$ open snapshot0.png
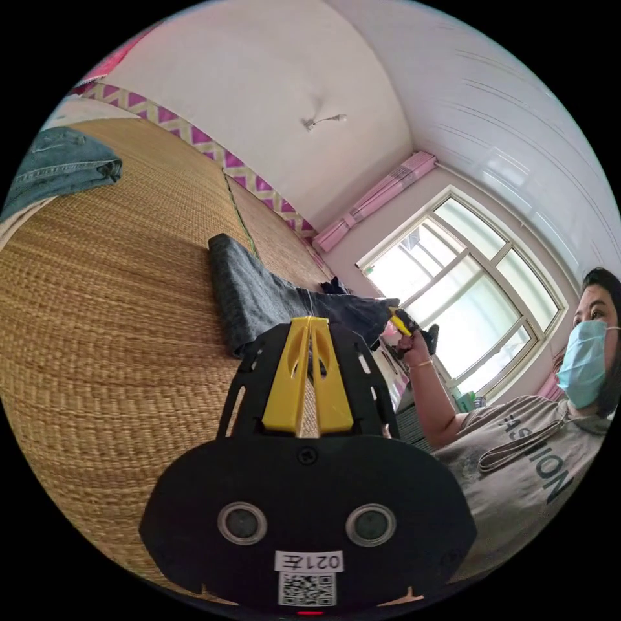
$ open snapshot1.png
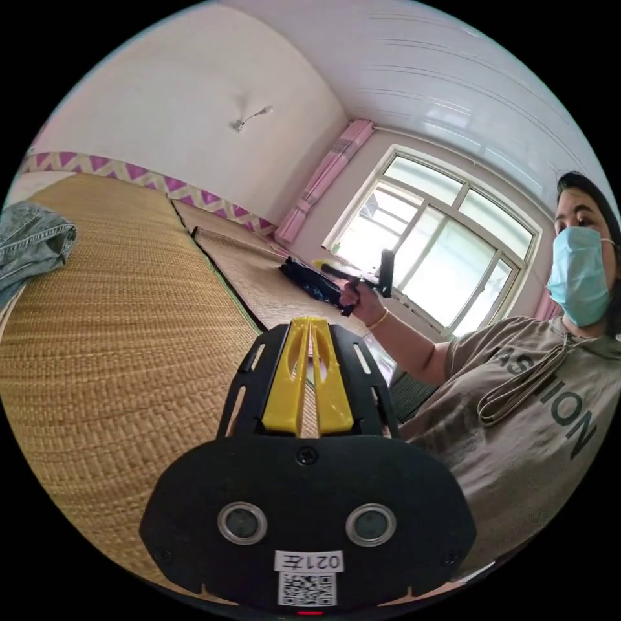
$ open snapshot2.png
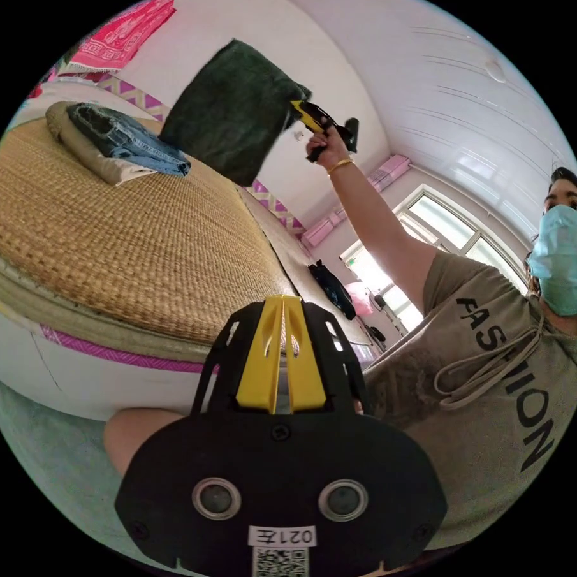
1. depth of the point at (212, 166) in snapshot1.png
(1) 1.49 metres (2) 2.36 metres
1
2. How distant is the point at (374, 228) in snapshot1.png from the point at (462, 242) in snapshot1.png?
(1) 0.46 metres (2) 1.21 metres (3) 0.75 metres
2
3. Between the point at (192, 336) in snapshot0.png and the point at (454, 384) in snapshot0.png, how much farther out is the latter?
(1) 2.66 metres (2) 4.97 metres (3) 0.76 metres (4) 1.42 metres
4
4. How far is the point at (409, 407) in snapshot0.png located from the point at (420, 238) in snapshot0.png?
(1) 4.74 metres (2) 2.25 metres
2
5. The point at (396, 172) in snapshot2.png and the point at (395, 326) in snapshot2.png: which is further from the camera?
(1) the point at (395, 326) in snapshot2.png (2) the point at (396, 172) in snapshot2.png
2
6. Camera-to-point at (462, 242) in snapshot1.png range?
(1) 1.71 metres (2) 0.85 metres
1
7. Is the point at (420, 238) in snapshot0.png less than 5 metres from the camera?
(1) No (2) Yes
2
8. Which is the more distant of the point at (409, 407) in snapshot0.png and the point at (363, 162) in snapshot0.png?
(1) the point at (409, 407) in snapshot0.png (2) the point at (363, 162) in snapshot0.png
2
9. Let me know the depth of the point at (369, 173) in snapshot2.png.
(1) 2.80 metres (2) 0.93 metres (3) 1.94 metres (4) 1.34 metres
1
